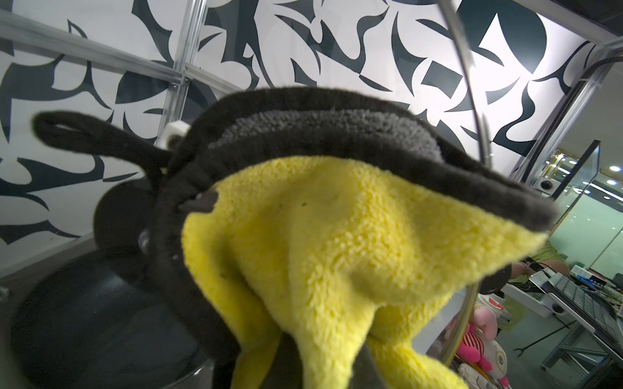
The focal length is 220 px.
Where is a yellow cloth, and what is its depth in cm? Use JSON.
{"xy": [329, 253], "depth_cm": 5.8}
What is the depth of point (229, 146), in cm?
6.3
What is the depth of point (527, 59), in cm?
57.7
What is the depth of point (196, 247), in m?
0.07
